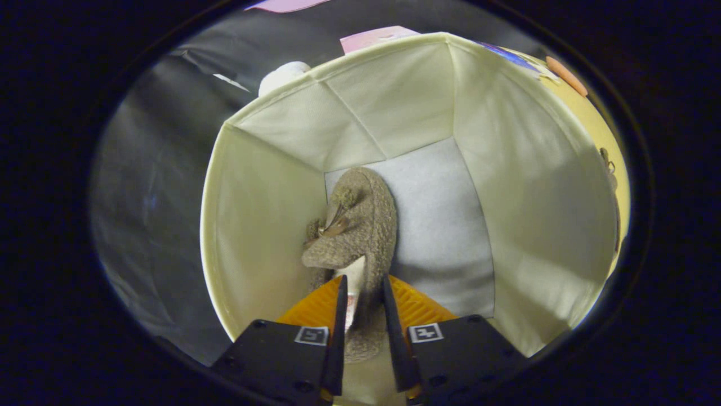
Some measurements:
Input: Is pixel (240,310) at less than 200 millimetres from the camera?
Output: yes
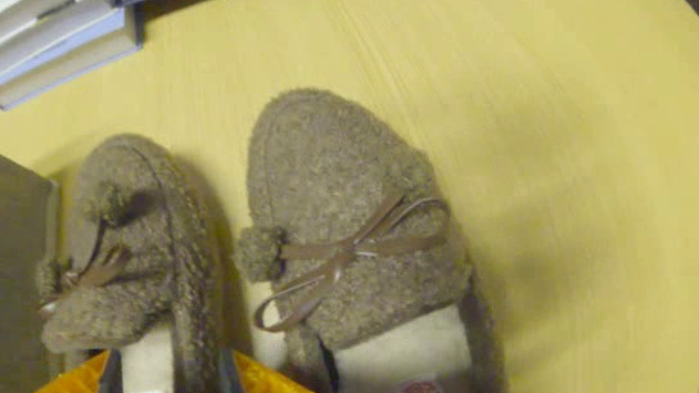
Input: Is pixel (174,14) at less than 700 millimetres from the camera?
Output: yes
